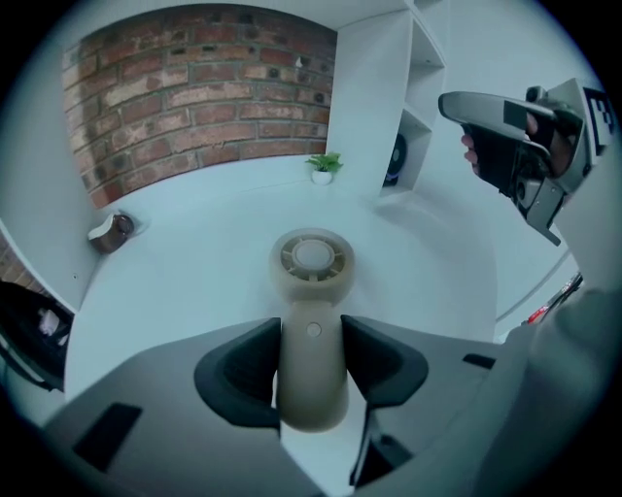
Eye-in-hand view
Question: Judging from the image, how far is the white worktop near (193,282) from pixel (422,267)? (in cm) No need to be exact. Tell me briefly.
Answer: The white worktop near (193,282) and pixel (422,267) sit about 38 centimeters from each other.

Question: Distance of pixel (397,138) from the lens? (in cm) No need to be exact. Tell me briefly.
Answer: In camera coordinates, pixel (397,138) has a depth of 35 centimeters.

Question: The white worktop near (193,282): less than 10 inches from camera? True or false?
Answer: True.

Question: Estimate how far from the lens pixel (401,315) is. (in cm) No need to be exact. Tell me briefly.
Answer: From where the picture was taken, pixel (401,315) is about 17 centimeters away.

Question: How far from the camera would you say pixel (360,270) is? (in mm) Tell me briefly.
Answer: Seen from the camera, pixel (360,270) lies at a depth of 222 millimeters.

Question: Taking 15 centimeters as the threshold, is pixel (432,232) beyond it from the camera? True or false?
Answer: True.

